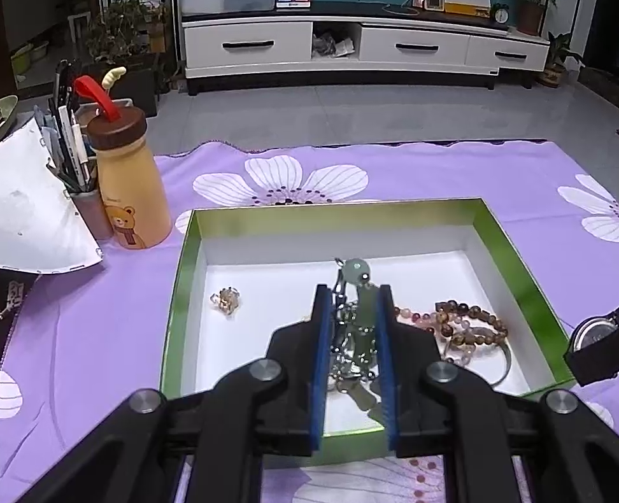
Query: What's the z-distance of the spot at [171, 429] from the camera?
Result: Close to 0.07 m.
Query: What's the z-distance of the spot at [439, 93] from the camera?
Result: Close to 1.84 m.
Query: What's the z-distance of the spot at [585, 118] from the camera?
Result: Close to 1.77 m.
Query: What's the z-distance of the spot at [421, 309] from the camera?
Result: Close to 0.35 m.
Query: What's the z-distance of the spot at [106, 23] from the camera?
Result: Close to 1.45 m.
Query: What's the z-distance of the spot at [272, 112] from the camera?
Result: Close to 1.62 m.
Query: What's the distance from my viewpoint to the spot at [370, 76]?
Result: Depth: 1.83 m.
